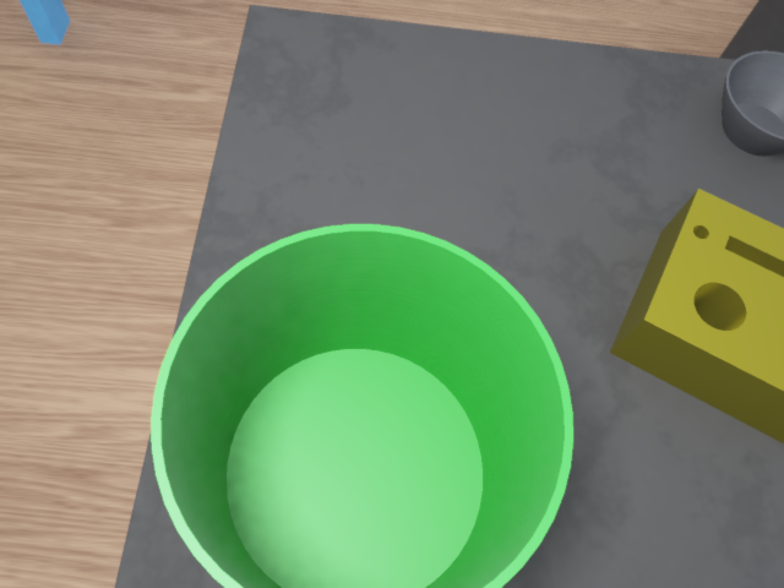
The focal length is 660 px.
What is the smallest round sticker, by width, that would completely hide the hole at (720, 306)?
3.4 cm
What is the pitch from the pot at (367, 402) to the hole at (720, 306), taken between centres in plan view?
24.4 cm
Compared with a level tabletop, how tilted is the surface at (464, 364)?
86 degrees
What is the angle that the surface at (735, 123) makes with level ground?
66 degrees
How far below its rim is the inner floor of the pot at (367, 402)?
13.9 cm
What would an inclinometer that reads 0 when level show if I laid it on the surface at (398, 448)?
0 degrees
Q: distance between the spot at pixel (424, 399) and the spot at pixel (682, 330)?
16.6 cm
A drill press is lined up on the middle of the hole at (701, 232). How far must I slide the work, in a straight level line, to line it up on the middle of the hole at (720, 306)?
5.5 cm
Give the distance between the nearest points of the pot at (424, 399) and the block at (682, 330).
10.7 cm
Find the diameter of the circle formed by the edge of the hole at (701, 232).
1.1 cm
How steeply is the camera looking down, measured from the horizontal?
63 degrees
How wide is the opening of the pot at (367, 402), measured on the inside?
17.0 cm
